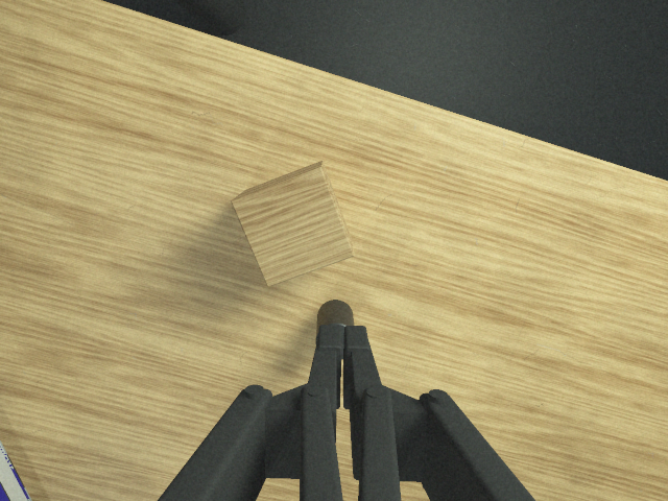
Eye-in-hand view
**Question:** What's the camera's distance to the cube at [293, 224] (centimeters)?
**Answer:** 24.7

**Question:** Quick one: the spot at pixel [350, 500] nearer the lens than the spot at pixel [227, 237]? Yes or no?
**Answer:** no

**Question:** Estimate the camera's range to the spot at pixel [453, 294]. In centimeters, please.
**Answer:** 30.9

**Question:** Can you estimate how far the cube at [293, 224] is from the spot at pixel [453, 294] (centimeters)?
**Answer:** 12.2

**Question:** depth of the spot at pixel [364, 49]
In centimeters, please.
**Answer:** 101.0

**Question:** Say how far the spot at pixel [227, 237] is from the spot at pixel [350, 500]. In centimeters, please.
**Answer:** 20.8

